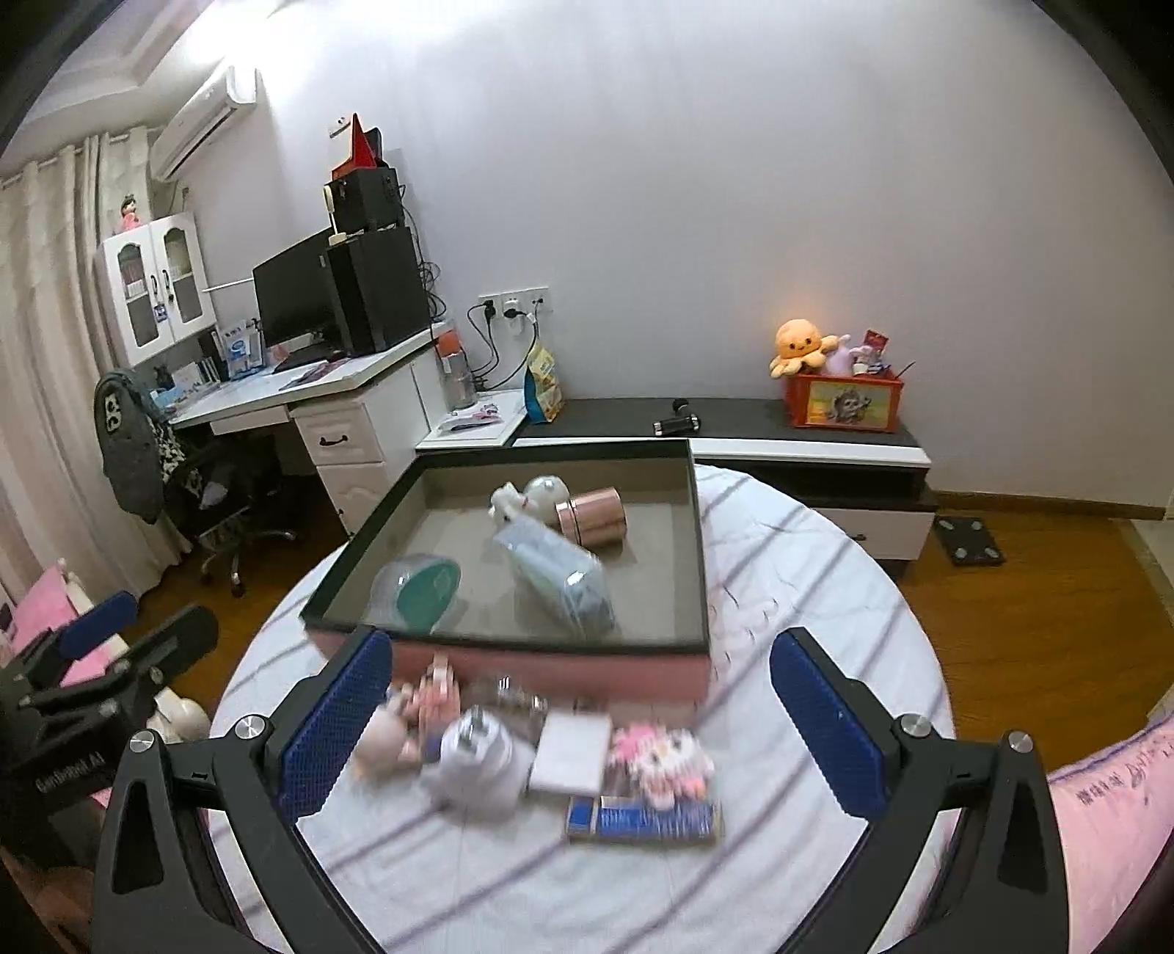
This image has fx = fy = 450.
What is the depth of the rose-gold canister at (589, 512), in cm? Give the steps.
Actual size ≈ 4.3 cm
Opposite edges: (585, 493), (598, 546)
Size in the image = √((598 - 585)² + (546 - 493)²) = 55 px
Depth = focal length · actual size / size in the image = 450 · 4.3 / 55 = 35.2 cm
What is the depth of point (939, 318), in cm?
100.2
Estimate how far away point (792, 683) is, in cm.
9.3
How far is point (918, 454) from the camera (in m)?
0.96
